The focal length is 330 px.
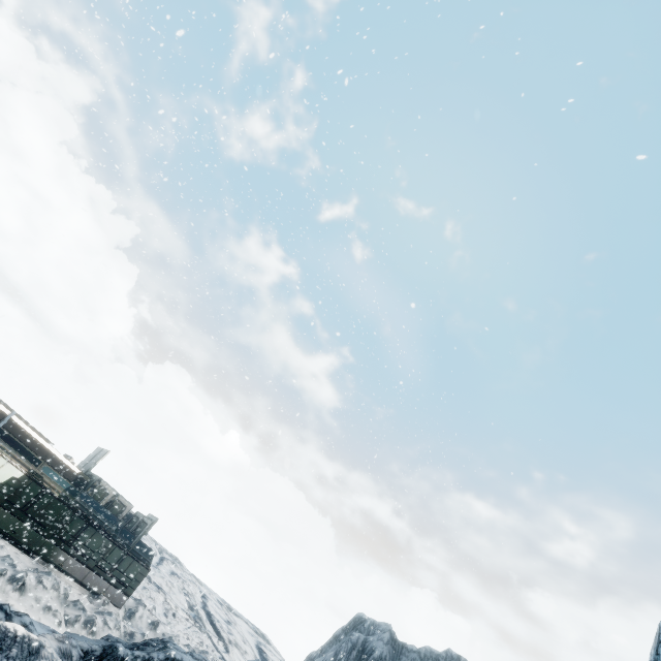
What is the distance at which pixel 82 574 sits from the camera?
70.7 feet

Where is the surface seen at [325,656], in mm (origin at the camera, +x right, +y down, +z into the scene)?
(-439, 30764, 31203)

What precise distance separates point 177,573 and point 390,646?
30500mm

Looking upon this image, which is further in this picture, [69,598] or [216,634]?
[216,634]

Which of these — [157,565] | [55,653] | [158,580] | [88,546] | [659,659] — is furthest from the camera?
[157,565]

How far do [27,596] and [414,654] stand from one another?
3041 cm

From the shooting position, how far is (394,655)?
29.3 metres

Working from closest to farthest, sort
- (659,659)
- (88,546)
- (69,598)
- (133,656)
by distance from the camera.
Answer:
(133,656) < (659,659) < (69,598) < (88,546)

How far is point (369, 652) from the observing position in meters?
28.3

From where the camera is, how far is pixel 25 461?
20812mm

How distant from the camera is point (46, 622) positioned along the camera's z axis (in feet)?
53.7

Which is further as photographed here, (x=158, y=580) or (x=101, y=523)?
(x=158, y=580)

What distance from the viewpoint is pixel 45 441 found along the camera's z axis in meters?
24.2

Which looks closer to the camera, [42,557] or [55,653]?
[55,653]

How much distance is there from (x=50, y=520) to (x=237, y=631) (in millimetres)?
38006

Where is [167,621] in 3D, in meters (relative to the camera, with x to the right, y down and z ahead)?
(-14.44, 25.81, 29.34)

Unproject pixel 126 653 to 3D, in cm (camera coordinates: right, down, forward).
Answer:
(-841, 1331, 1363)

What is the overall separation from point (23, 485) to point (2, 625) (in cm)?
1496

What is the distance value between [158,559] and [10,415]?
32.8 m

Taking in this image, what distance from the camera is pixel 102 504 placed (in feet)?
80.2

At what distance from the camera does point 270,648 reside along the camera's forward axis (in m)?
54.2

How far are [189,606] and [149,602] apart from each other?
10.8 metres

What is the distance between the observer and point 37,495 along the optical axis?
20.6 metres
